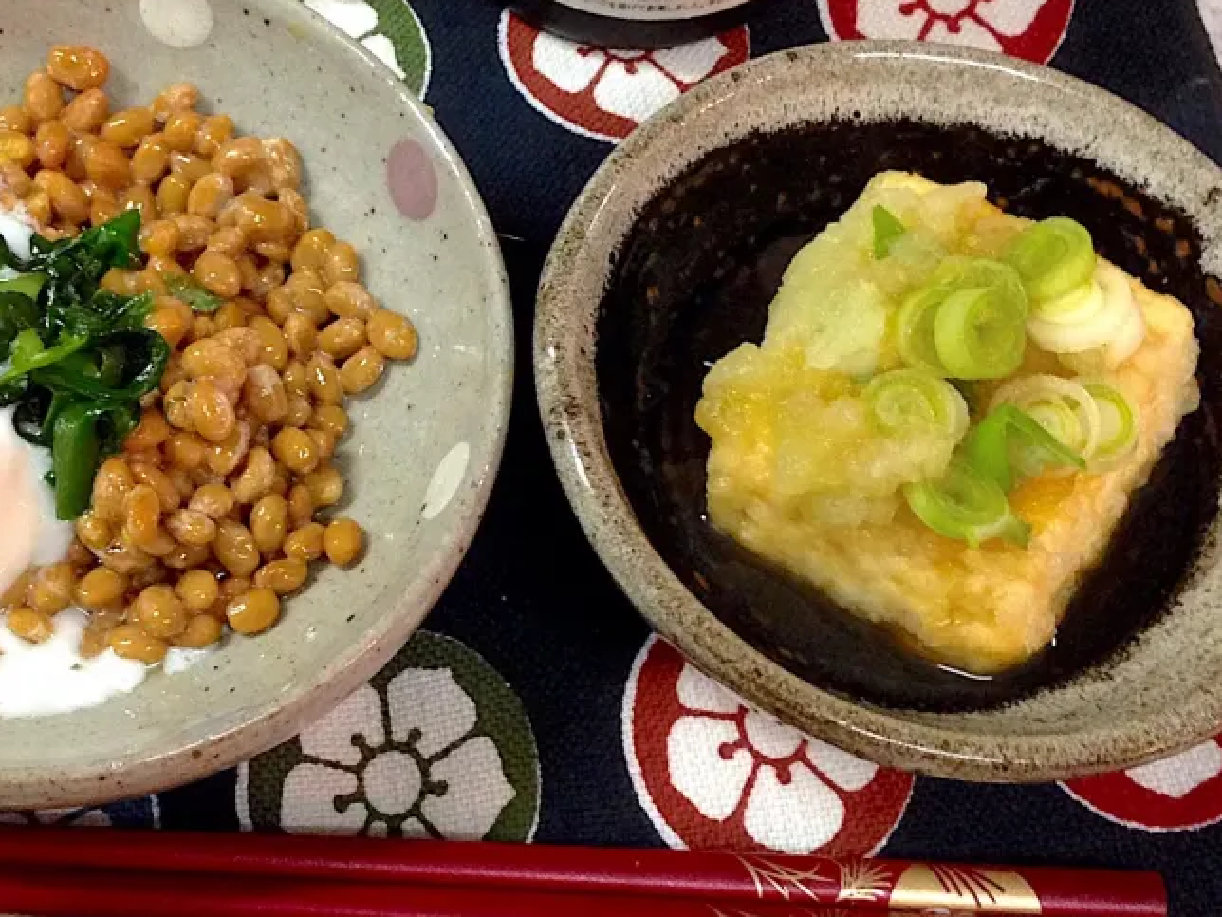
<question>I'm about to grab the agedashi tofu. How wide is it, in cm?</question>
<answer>5.9 cm</answer>
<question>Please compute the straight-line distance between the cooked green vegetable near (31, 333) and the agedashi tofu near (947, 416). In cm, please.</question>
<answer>12.2 cm</answer>
